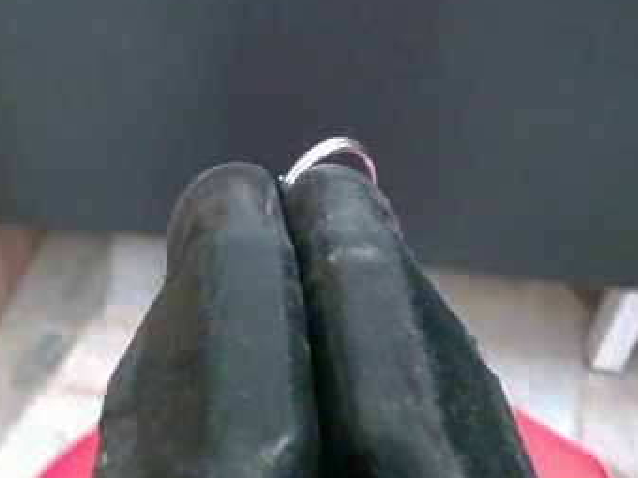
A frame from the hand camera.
<question>Out of the spot at (x=64, y=463) and the spot at (x=4, y=339), which one is the farther away?</question>
<answer>That's the spot at (x=4, y=339).</answer>
<question>How far is the spot at (x=4, y=339) to the spot at (x=147, y=42)?</question>
<answer>Around 467 millimetres, point to point.</answer>
<question>What is the range offset of the spot at (x=8, y=424) behind the spot at (x=307, y=367)?</question>
<answer>Looks like 754 millimetres.</answer>
<question>Who's closer to the camera, the spot at (x=260, y=270) or the spot at (x=147, y=42)?</question>
<answer>Looks like the spot at (x=260, y=270).</answer>
<question>Next, the distance between the spot at (x=260, y=270) and the spot at (x=64, y=463).</question>
<answer>306 millimetres or so.</answer>
